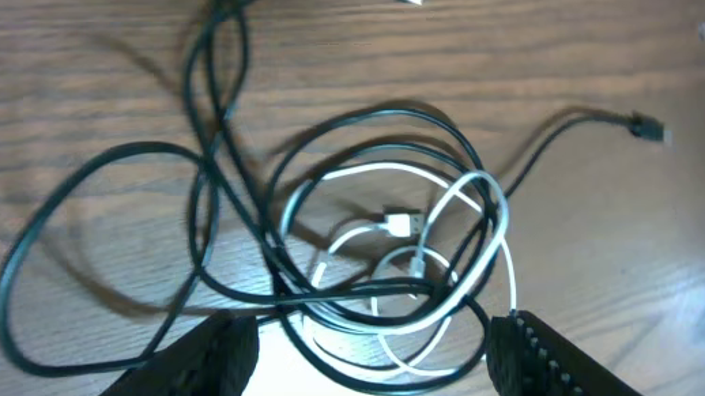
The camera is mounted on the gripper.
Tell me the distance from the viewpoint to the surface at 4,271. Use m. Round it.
0.22m
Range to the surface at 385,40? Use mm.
262mm
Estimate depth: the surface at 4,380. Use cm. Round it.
23cm
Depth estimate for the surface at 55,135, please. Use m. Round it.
0.22m
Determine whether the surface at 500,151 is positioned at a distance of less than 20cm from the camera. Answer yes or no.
no
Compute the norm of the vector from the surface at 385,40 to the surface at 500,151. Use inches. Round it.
4in
